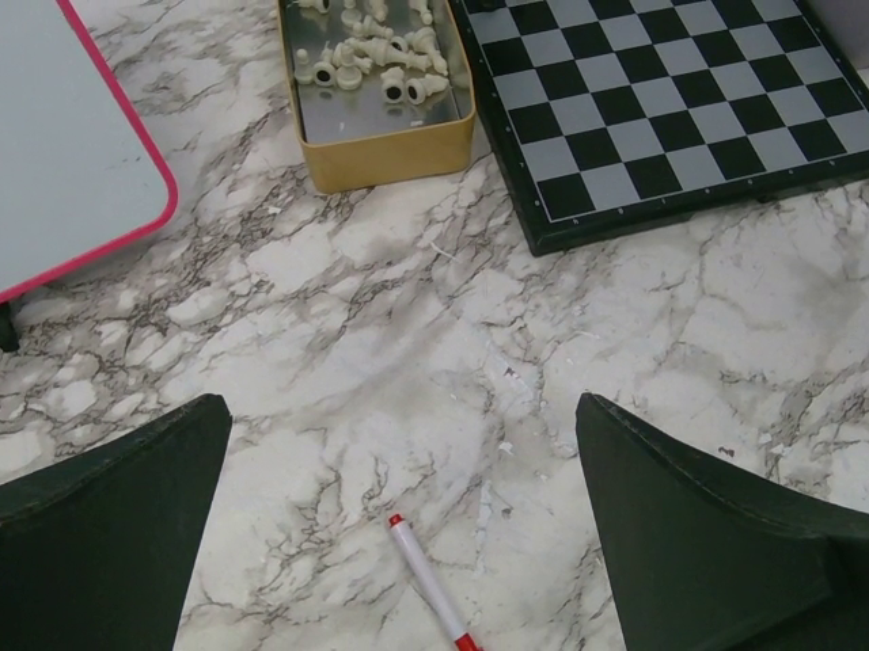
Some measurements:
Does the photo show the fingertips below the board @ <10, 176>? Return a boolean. true
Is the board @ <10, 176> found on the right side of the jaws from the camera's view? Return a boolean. false
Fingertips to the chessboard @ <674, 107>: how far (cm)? 37.4cm
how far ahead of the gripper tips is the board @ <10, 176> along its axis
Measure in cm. 19.7cm
